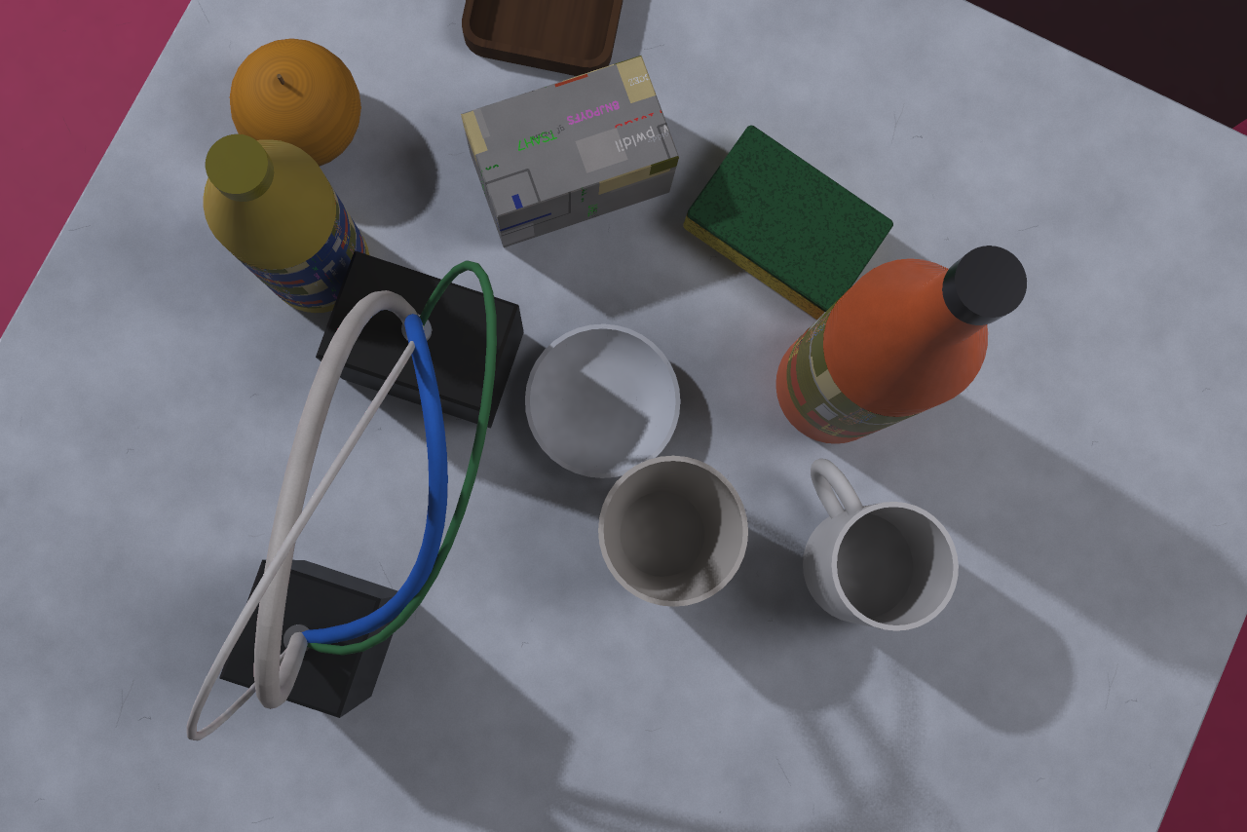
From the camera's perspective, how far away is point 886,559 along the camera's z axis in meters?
0.792

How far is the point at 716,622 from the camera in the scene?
78.6 centimetres

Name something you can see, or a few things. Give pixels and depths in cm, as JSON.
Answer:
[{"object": "sponge", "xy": [786, 223], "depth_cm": 78.5}, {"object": "cup", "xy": [673, 531], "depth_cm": 78.8}]

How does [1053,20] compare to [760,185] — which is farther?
[1053,20]

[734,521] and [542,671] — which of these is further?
[542,671]

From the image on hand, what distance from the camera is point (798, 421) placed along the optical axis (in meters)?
0.782

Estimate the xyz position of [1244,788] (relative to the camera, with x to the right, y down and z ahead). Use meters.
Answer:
(0.776, 0.466, 1.558)

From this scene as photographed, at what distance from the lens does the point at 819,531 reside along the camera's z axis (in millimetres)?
773

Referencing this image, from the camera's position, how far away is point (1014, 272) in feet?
1.672

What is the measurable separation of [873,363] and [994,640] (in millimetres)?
278

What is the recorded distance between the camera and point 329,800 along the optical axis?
0.763 m

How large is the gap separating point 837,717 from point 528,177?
384mm

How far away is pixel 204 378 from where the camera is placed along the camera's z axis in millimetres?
790

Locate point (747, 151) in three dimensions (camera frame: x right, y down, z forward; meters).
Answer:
(0.079, -0.167, 0.789)

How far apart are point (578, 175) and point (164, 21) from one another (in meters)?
1.101

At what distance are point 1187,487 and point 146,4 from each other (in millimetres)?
1395

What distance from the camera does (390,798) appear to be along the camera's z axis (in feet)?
2.509

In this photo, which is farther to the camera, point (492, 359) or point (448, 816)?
point (448, 816)
